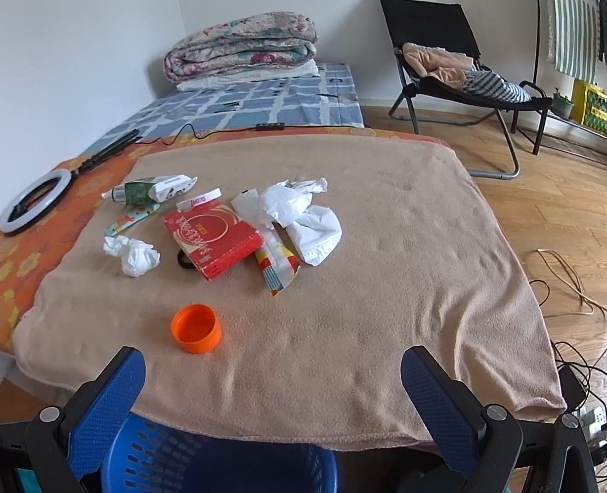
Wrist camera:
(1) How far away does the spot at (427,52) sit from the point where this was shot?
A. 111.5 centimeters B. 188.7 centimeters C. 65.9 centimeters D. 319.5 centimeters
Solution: A
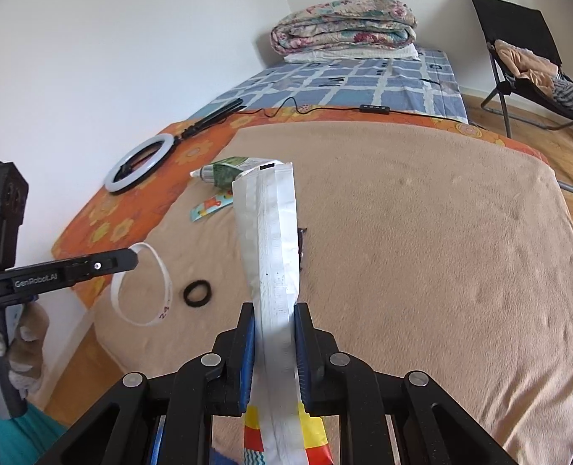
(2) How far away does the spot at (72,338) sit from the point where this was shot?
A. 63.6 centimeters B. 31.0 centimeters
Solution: A
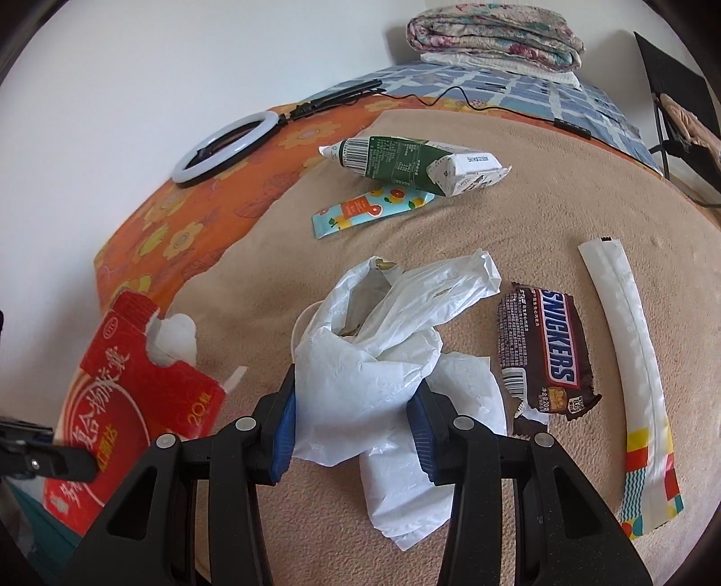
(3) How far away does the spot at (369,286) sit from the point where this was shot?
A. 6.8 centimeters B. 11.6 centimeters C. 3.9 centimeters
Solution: B
